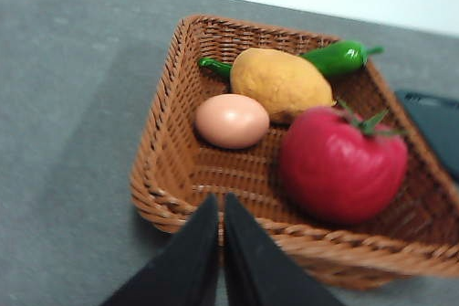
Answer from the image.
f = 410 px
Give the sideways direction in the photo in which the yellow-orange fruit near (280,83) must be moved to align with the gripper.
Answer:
left
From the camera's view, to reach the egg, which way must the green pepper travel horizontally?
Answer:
left
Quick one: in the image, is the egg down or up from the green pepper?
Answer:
down
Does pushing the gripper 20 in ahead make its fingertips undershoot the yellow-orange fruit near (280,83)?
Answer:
nope
